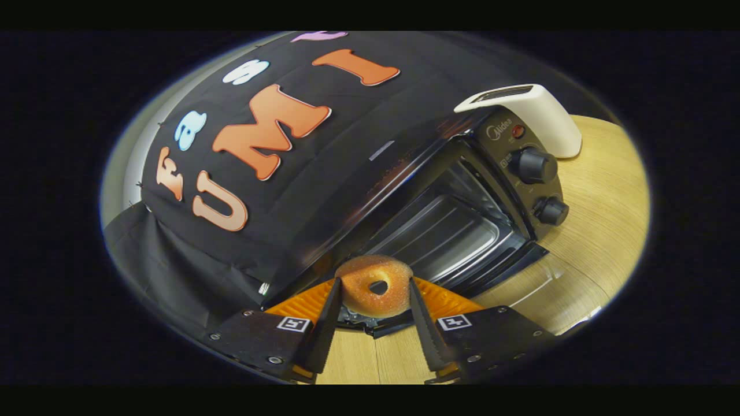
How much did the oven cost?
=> Can't tell from the photo
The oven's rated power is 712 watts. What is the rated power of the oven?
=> 712 watts
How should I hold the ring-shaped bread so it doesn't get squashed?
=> Grip it gently by its sides
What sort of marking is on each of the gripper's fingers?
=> A black-and-white square tag
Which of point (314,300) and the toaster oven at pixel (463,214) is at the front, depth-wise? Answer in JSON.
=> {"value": "point (314,300)"}
